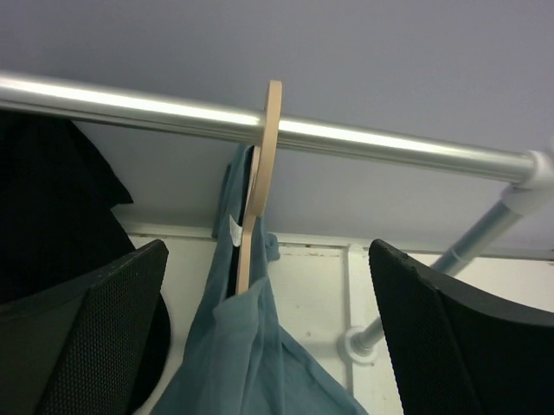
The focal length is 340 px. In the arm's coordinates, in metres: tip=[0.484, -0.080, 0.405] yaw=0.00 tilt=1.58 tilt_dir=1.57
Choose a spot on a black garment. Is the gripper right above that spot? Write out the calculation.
Black garment: pixel (61, 189)
Where the gripper would land: (238, 347)
Offset right in the image ≈ -0.212 m
Offset up in the image ≈ 0.197 m
Image right, in the arm's axes = (cos(yaw), sin(yaw)) = (cos(0.00), sin(0.00)) = (1.000, 0.000)
Image up, in the arm's axes = (-sin(yaw), cos(yaw)) = (0.000, 1.000)
Move = offset right · image right + offset up · image up = -0.212 · (1.000, 0.000) + 0.197 · (0.000, 1.000) = (-0.212, 0.197) m
Goal = tip + move = (0.484, -0.080) + (-0.212, 0.197) = (0.272, 0.117) m
Distance to move = √((-0.212)² + 0.197²) = 0.289 m
Lined up (within 0.02 m)? 0.289 ≥ 0.02, so no
